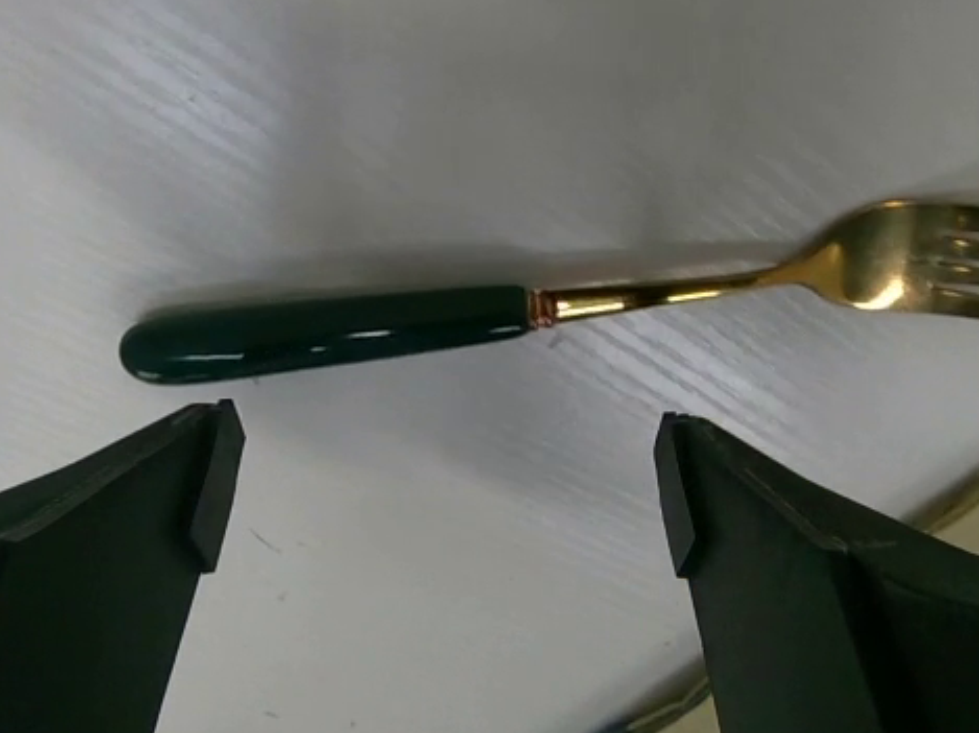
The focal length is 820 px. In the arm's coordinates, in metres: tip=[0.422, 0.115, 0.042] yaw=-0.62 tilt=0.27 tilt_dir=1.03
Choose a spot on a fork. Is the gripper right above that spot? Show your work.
Fork: at (539, 303)
Spot straight below the gripper: (450, 350)
Gap right in the image ≈ 0.017 m
Gap up in the image ≈ 0.014 m
Image right, in the arm's axes = (cos(yaw), sin(yaw)) = (cos(-0.62), sin(-0.62)) = (0.814, -0.581)
Image up, in the arm's axes = (-sin(yaw), cos(yaw)) = (0.581, 0.814)
Move = gap right × image right + gap up × image up = 0.017 × (0.814, -0.581) + 0.014 × (0.581, 0.814) = (0.022, 0.002) m
Target = tip + move = (0.422, 0.115) + (0.022, 0.002) = (0.444, 0.117) m
Length of the move = √(0.022² + 0.002²) = 0.022 m
Lined up (within 0.02 m)? 0.022 ≥ 0.02, so no
